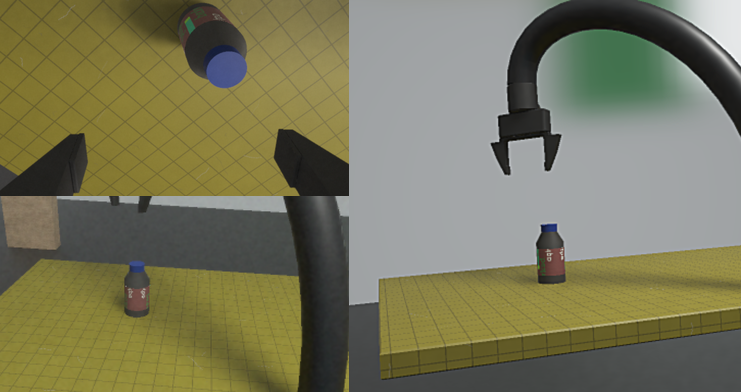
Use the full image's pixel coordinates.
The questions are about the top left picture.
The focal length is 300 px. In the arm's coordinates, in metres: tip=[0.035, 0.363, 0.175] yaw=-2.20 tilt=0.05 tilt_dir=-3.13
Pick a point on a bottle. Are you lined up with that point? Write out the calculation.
Bottle: at (212, 45)
Going straight down, the gripper lands at: (158, 14)
Error right in the picture: about 0.037 m
Error up in the picture: about 0.000 m
Picture right, in the arm's axes = (cos(yaw), sin(yaw)) = (cos(-2.20), sin(-2.20)) = (-0.589, -0.808)
Picture up, in the arm's axes = (-sin(yaw), cos(yaw)) = (0.808, -0.589)
Move = error right * picture right + error up * picture up = 0.037 * (-0.589, -0.808) + 0.000 * (0.808, -0.589) = (-0.022, -0.030) m
Goal = tip + move = (0.035, 0.363) + (-0.022, -0.030) = (0.013, 0.333) m
Distance to move = sqrt((-0.022)^2 + (-0.030)^2) = 0.037 m
Lined up (within 0.02 m)? 0.037 >= 0.02, so no
